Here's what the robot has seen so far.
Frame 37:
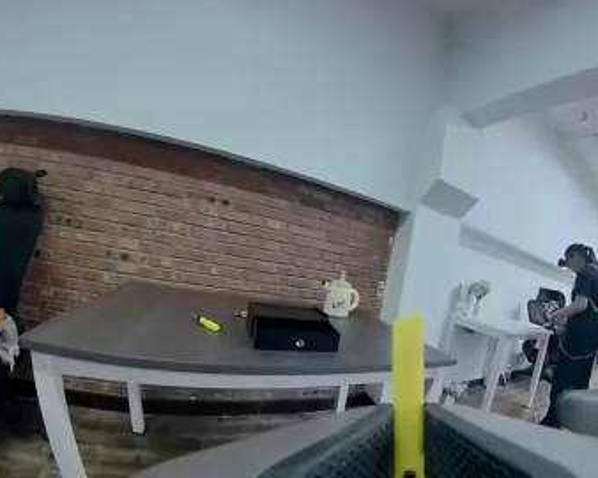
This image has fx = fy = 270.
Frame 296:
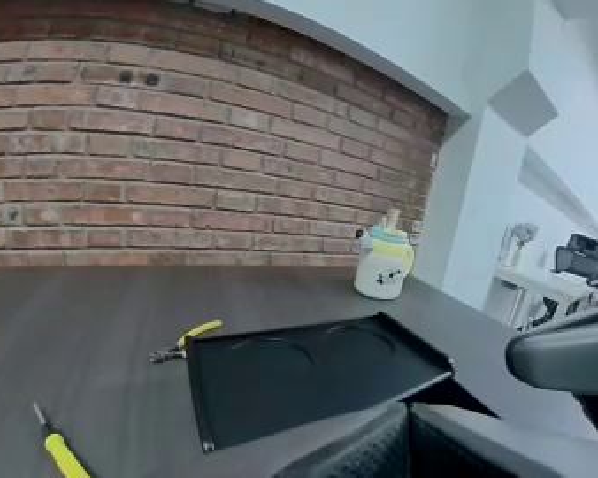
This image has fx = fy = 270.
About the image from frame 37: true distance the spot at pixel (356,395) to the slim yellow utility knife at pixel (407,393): 1.82 metres.
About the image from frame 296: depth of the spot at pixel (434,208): 1.03 metres.
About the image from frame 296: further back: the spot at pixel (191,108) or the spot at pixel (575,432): The spot at pixel (191,108).
